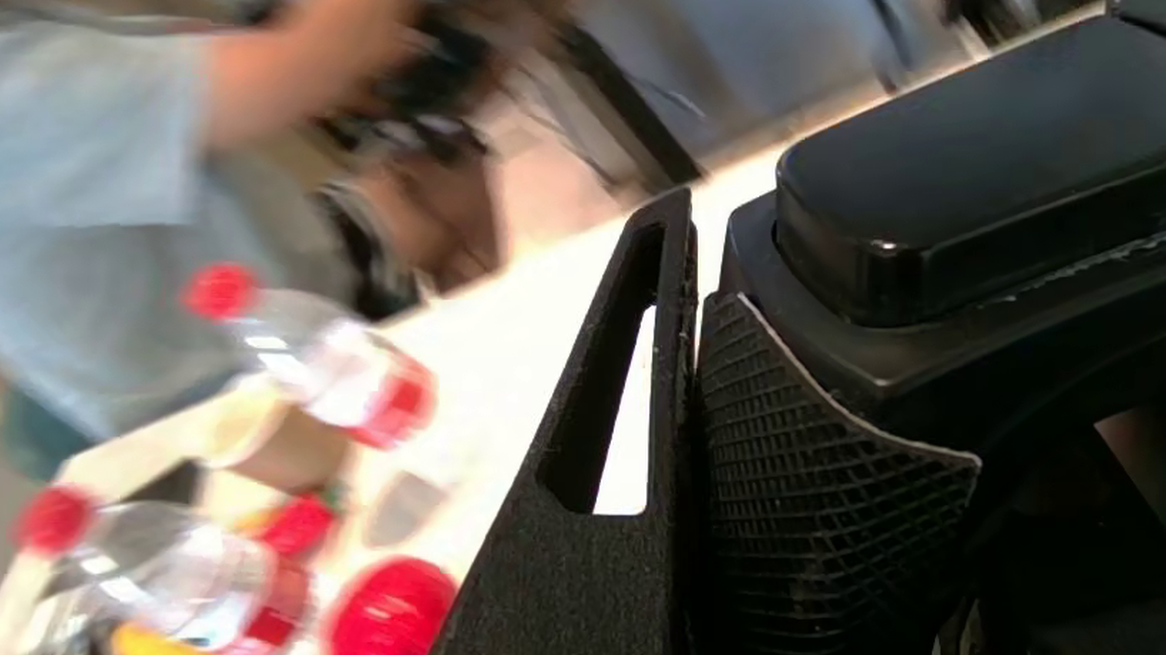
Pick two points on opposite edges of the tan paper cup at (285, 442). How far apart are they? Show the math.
True size ≈ 9.7 cm
Edge pixels: (214, 418), (342, 461)
Apparent size = sqrt((342 - 214)^2 + (461 - 418)^2) = 135 px
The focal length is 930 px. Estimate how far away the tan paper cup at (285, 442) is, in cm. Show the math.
Distance from the camera = focal length * true size / apparent size = 930 * 9.7 / 135 = 66.8 cm
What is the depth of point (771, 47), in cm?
195.9
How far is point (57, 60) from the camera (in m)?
0.80
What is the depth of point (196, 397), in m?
1.01
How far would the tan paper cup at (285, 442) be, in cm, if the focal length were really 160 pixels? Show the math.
Distance from the camera = focal length * true size / apparent size = 160 * 9.7 / 135 = 11.5 cm
